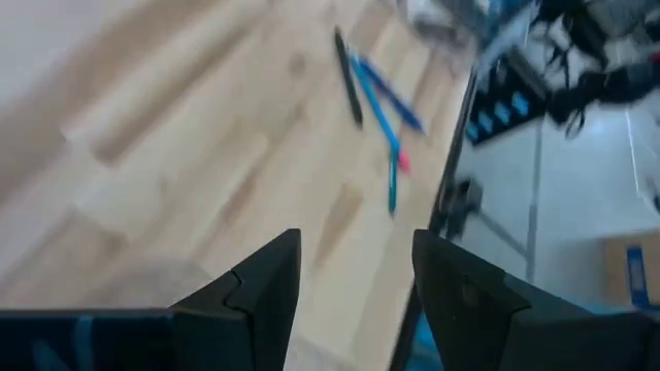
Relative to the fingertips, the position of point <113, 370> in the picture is lower.
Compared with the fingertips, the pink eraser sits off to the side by 0.085 m to the right.
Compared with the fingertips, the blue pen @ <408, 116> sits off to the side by 0.097 m to the right.
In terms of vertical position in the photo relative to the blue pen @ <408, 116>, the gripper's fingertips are further down.
